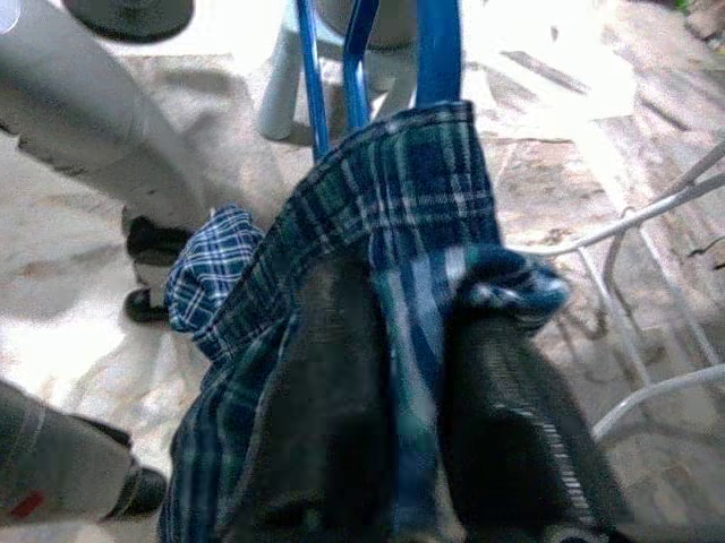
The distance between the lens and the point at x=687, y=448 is 101.2 centimeters.
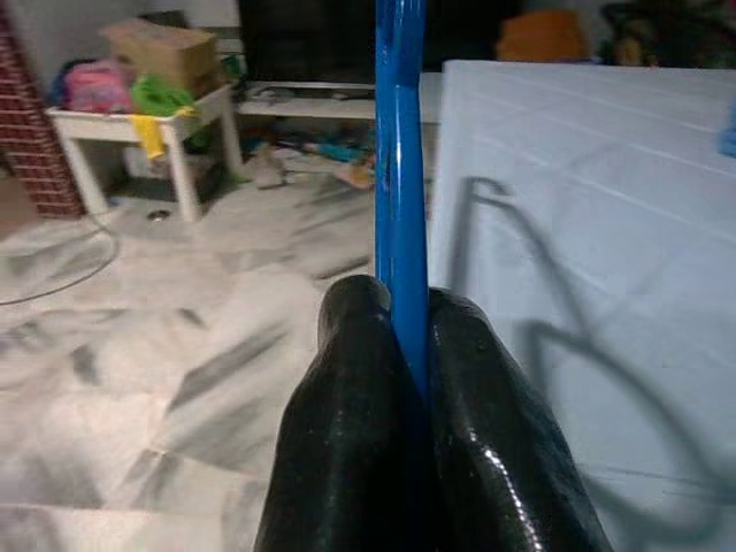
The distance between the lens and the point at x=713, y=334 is 21.4 centimeters.
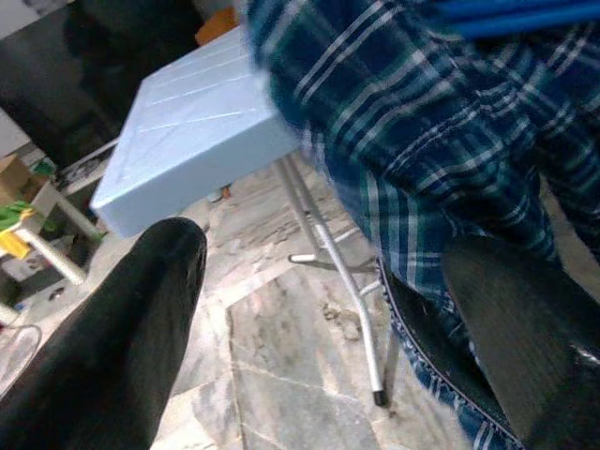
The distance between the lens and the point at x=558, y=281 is 7.1 centimeters.
